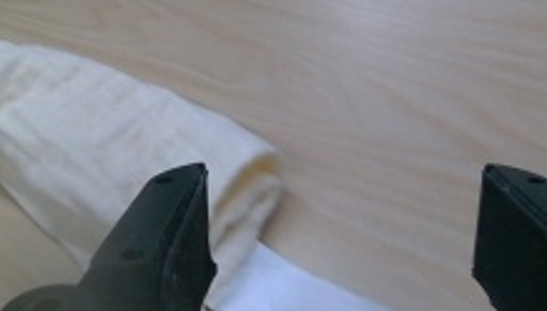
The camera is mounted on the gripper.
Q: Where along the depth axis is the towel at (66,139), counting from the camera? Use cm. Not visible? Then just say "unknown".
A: 23.1 cm
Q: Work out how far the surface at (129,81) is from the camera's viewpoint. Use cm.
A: 24.3 cm
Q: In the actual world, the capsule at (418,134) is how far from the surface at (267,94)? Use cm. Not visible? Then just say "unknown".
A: unknown
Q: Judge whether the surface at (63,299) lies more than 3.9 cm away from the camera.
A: yes
